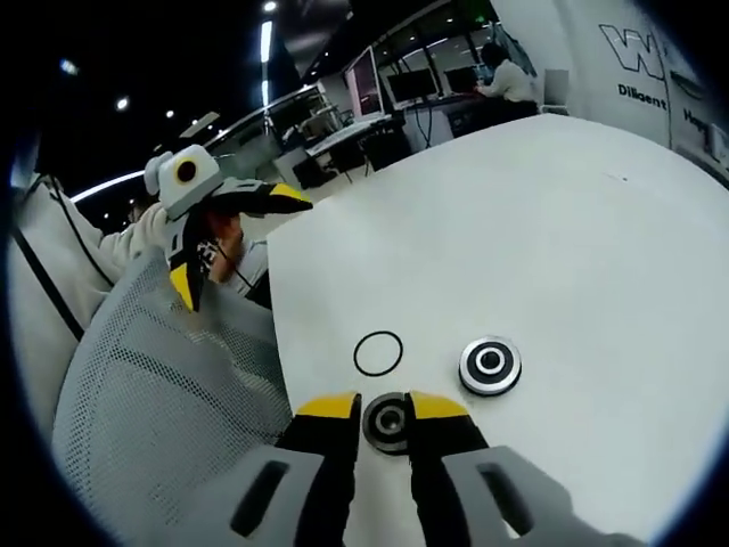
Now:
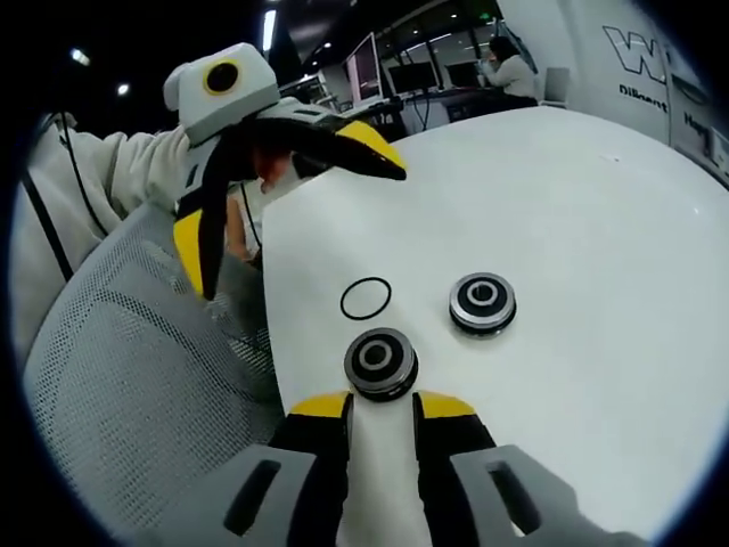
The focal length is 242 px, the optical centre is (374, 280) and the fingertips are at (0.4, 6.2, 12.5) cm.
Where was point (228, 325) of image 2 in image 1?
[242, 372]
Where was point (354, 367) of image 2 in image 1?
[371, 429]
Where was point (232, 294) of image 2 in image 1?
[243, 340]
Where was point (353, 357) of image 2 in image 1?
[370, 420]
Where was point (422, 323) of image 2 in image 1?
[433, 380]
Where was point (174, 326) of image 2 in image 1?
[191, 379]
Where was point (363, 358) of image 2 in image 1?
[379, 422]
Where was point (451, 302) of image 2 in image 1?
[460, 368]
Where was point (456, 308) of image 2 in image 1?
[465, 375]
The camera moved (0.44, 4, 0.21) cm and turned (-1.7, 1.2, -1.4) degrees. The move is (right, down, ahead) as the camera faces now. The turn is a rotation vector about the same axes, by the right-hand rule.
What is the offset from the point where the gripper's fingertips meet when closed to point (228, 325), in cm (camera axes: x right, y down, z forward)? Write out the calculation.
Same point in image 1: (242, 372)
Lens distortion: too large to triangulate
Depth ≈ 20.5 cm
Right of the camera ≈ -14.5 cm
Down from the camera ≈ 4.5 cm
Offset = (right, down, depth) − fingertips = (-14.5, 4.5, 20.5) − (0.4, 6.2, 12.5) = (-14.9, -1.7, 8.0) cm
Is that point where the fingertips would close? no
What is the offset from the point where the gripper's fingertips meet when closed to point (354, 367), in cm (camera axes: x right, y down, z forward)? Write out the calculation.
Same point in image 1: (371, 429)
Lens distortion: too large to triangulate
Depth ≈ 13.1 cm
Right of the camera ≈ -1.1 cm
Down from the camera ≈ 5.0 cm
Offset = (right, down, depth) − fingertips = (-1.1, 5.0, 13.1) − (0.4, 6.2, 12.5) = (-1.5, -1.2, 0.6) cm
Is that point where the fingertips would close? maybe
